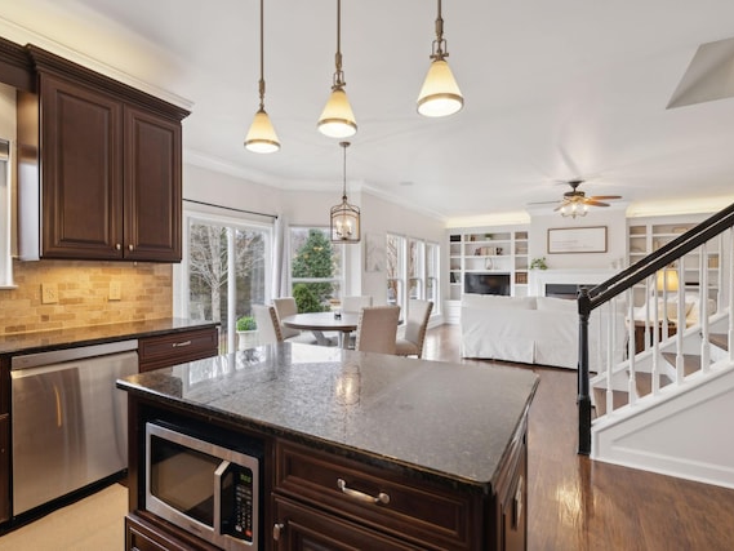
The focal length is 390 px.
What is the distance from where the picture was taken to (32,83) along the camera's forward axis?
2.21 m

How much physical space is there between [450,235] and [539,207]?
2332mm

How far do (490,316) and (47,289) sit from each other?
190 inches

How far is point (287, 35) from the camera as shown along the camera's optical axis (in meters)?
2.30

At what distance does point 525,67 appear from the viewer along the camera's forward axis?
2.72 meters

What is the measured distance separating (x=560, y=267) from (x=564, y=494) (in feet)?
22.4

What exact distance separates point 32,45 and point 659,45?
369 cm

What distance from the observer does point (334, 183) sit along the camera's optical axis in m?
5.95

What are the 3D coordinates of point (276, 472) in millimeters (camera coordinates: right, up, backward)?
(-246, -537, -1060)

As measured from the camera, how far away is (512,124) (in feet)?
12.4

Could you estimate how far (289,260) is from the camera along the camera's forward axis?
571 cm

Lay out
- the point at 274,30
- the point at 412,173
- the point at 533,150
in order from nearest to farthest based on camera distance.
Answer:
1. the point at 274,30
2. the point at 533,150
3. the point at 412,173

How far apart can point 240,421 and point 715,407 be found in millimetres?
2736

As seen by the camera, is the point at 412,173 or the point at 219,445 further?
the point at 412,173

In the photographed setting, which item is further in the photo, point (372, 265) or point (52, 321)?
point (372, 265)

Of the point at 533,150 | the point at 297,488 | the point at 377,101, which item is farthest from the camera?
the point at 533,150

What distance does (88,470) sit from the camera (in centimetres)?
219

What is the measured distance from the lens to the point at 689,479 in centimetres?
241

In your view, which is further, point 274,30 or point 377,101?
point 377,101

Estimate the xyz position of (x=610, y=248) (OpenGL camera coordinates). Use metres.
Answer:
(4.82, 0.54, -7.91)

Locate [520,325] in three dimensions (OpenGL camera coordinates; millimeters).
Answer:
(2031, -666, -5260)

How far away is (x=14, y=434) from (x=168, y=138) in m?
2.10

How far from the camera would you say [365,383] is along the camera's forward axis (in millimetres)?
1413
